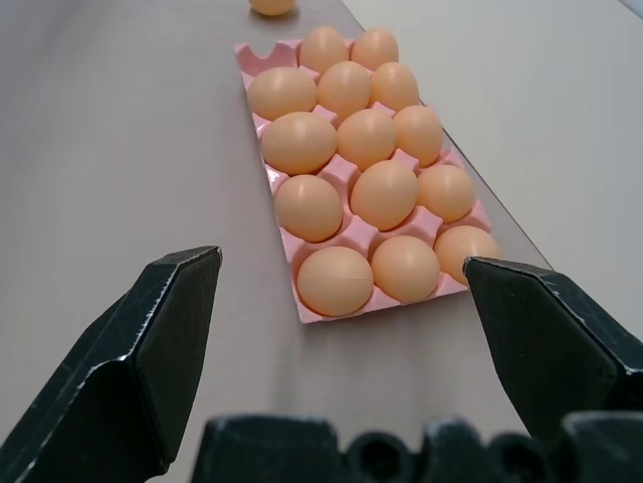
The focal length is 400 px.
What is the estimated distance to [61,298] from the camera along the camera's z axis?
8.58 inches

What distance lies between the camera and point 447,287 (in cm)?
22.5

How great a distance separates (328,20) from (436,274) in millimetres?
305

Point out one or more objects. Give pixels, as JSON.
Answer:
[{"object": "carton", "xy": [252, 51]}]

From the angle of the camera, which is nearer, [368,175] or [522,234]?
[368,175]

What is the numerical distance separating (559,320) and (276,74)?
9.92 inches

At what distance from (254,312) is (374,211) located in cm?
9.3

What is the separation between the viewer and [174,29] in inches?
13.82

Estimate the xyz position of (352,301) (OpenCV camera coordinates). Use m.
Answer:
(0.019, 0.032, 0.207)

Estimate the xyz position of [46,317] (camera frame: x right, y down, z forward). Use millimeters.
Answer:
(-145, 42, 212)

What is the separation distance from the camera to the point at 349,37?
1.276ft

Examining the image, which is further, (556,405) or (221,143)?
(221,143)

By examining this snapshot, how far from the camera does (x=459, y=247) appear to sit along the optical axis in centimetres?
23.4

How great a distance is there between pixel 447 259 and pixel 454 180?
52mm

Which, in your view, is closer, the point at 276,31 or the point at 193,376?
the point at 193,376

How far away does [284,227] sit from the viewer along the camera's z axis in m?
0.230

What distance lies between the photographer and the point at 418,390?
0.724ft

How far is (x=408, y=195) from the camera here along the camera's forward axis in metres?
0.239
